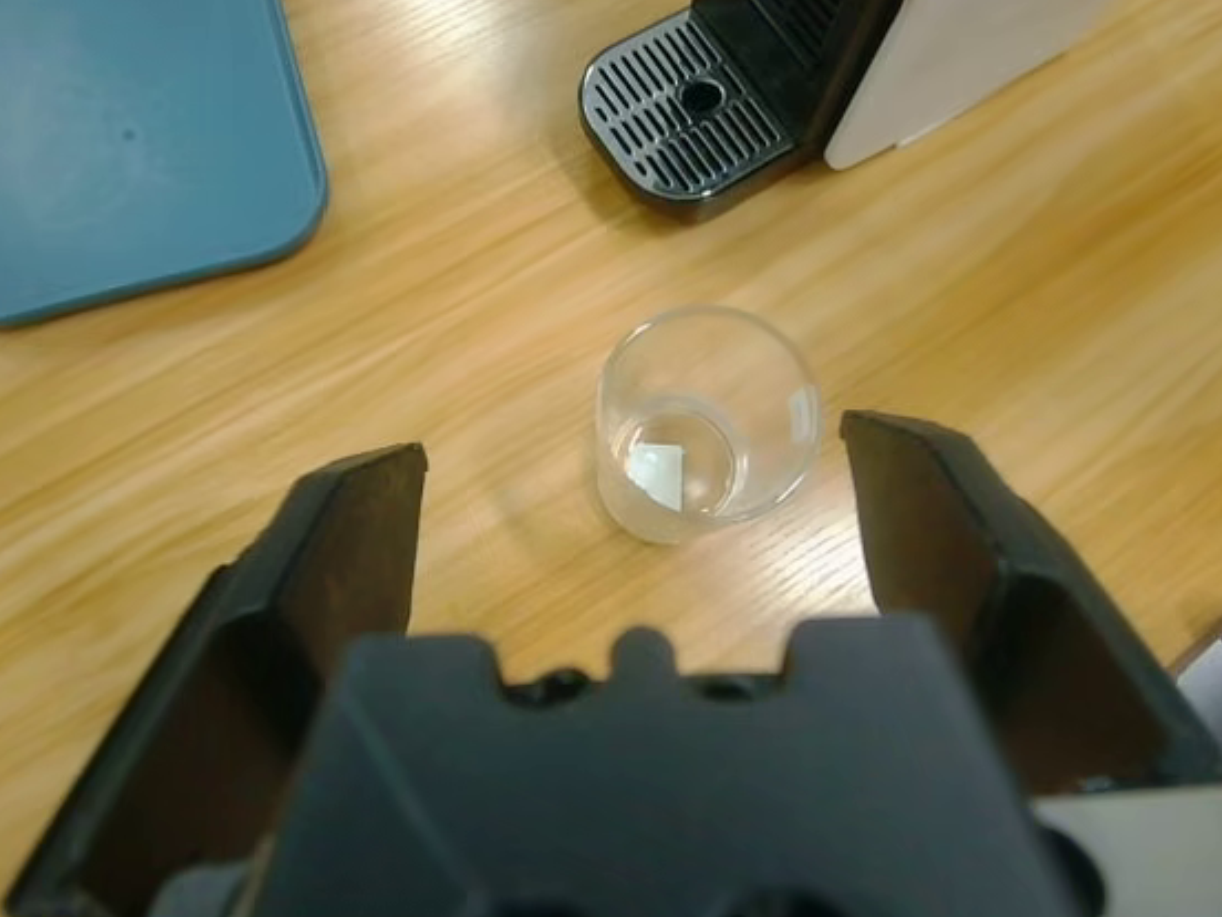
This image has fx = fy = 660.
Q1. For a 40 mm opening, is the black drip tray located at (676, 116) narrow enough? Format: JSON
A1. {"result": false}

